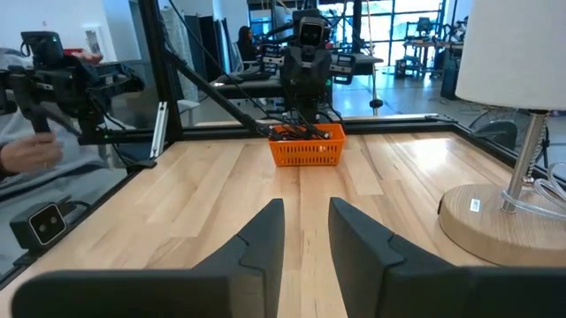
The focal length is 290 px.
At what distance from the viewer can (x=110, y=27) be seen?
3533mm

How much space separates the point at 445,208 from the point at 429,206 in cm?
5.6

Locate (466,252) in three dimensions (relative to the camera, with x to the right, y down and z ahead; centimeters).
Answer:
(21.6, 10.6, 33.0)

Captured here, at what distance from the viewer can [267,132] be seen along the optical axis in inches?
29.56

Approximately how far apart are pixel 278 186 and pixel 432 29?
16.200 feet

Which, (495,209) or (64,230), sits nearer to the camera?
(495,209)

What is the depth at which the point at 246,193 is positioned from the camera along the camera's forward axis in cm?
48.8

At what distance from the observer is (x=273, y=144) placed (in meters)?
0.552

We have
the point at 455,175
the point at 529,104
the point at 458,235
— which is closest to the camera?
the point at 529,104

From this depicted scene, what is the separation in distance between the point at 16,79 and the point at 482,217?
678 millimetres

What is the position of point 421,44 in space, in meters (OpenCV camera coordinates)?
(2.176, -1.799, 4.393)

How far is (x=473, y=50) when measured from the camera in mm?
289

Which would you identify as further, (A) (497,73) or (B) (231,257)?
(A) (497,73)

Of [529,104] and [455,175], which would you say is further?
[455,175]

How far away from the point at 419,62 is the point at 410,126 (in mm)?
4591

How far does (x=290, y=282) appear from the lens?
0.998 feet

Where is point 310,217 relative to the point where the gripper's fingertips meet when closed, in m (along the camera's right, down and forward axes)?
(0.033, 0.063, 0.303)

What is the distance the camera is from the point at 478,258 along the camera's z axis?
0.320 m

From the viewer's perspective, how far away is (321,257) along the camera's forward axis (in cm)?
33.7

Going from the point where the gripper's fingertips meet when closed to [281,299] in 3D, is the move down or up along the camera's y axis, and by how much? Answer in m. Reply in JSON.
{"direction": "down", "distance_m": 0.119}

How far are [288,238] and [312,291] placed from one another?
0.089 meters

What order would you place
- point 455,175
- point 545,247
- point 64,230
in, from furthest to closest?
point 455,175 > point 64,230 > point 545,247

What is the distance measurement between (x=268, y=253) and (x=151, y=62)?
74.0 centimetres

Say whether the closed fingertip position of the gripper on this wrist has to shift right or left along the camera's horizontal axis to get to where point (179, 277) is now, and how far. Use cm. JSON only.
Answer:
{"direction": "left", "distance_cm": 2.3}

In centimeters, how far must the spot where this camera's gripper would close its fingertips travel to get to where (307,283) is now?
22.3

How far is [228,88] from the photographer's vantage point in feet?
4.120

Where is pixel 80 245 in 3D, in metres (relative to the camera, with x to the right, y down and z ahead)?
(-0.268, 0.113, 0.381)
